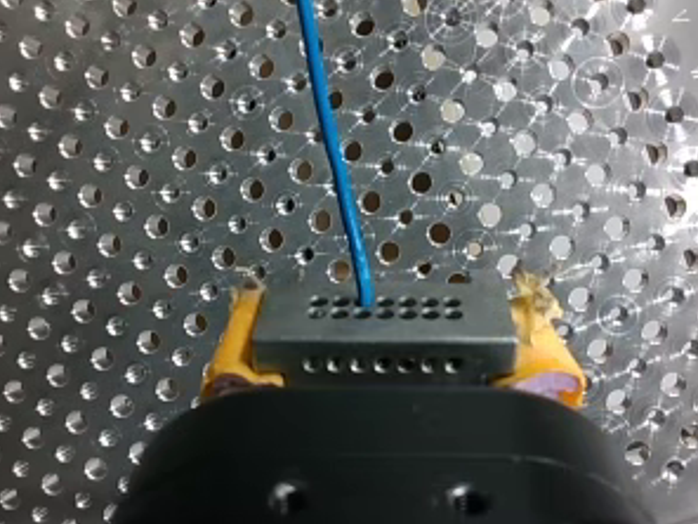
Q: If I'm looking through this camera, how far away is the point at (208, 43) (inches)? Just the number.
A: 10.5
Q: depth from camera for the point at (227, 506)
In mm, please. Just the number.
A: 73
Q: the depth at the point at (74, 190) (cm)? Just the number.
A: 27.8
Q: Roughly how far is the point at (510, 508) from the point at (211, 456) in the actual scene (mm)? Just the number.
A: 33
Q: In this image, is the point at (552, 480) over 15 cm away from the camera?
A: No
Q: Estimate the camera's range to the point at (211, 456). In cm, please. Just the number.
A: 7.9
